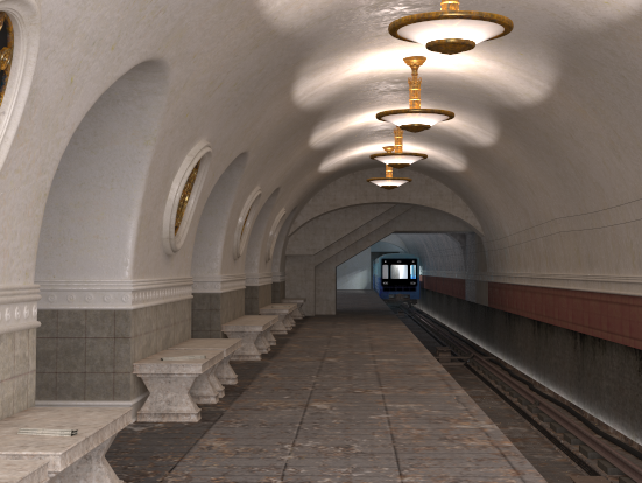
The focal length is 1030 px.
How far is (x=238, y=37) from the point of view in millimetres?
8831

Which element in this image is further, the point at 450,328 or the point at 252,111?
the point at 450,328

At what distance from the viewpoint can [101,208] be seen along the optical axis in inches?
353

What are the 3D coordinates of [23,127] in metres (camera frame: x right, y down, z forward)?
(-1.61, -0.62, 5.58)

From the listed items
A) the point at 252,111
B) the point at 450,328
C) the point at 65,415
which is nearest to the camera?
the point at 65,415

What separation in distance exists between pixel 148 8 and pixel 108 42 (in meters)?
0.42

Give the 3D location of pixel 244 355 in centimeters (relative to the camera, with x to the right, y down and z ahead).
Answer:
(-111, 164, 1506)

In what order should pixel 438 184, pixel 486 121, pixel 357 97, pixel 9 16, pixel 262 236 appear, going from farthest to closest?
1. pixel 438 184
2. pixel 262 236
3. pixel 486 121
4. pixel 357 97
5. pixel 9 16

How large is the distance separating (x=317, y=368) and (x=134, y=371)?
5117 millimetres

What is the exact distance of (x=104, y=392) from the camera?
8.97 metres

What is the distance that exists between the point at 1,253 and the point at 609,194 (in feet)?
32.4

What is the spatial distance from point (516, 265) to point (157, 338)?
560 inches

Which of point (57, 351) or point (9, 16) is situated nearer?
point (9, 16)

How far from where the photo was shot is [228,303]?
15987 millimetres

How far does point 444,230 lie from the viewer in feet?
98.0

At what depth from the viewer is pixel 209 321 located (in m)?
15.0

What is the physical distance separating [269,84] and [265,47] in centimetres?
162

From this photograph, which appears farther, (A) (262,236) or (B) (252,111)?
(A) (262,236)

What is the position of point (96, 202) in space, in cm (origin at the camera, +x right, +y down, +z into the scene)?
(-195, -34, 896)

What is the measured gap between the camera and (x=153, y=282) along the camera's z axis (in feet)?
32.4

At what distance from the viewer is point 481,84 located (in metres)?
14.2

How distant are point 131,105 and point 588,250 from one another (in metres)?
9.48

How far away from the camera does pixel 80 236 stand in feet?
29.5
